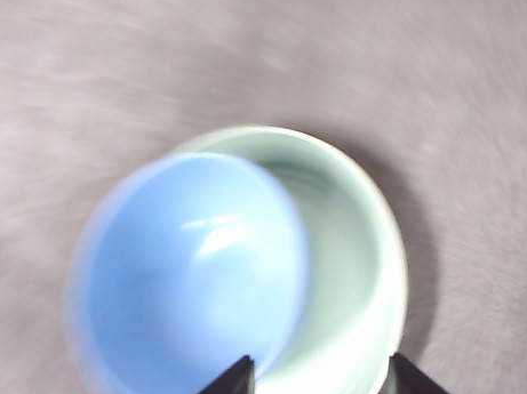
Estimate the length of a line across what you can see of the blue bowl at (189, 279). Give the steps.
Actual size ~ 13.5 cm
Edges: (73, 331), (301, 225)
Size in the image = sqrt((301 - 73)**2 + (331 - 225)**2) = 251 px
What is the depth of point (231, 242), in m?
0.31
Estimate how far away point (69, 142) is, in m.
0.41
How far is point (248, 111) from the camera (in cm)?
35.1
